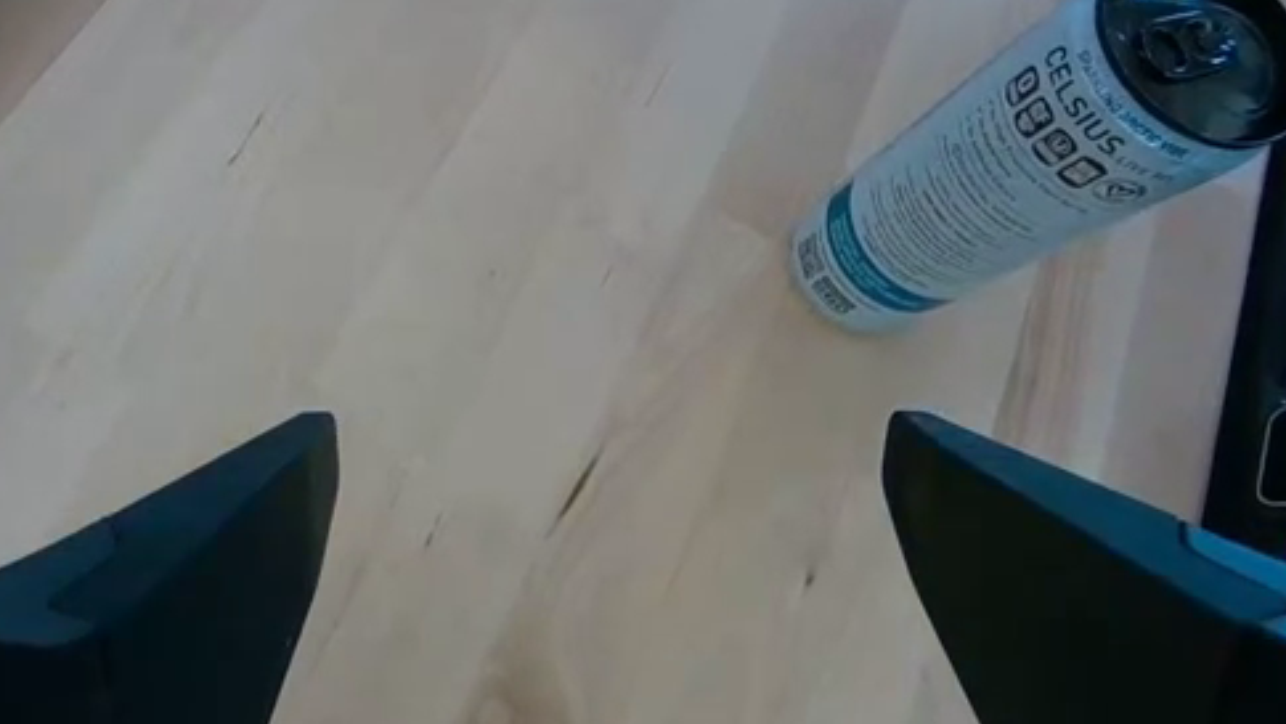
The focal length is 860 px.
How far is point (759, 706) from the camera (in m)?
0.285
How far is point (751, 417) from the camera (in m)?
0.314
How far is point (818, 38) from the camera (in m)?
0.371
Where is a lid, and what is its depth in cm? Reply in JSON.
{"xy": [1199, 35], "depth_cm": 19.6}
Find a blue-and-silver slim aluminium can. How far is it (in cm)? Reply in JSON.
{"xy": [1146, 86], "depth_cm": 18.9}
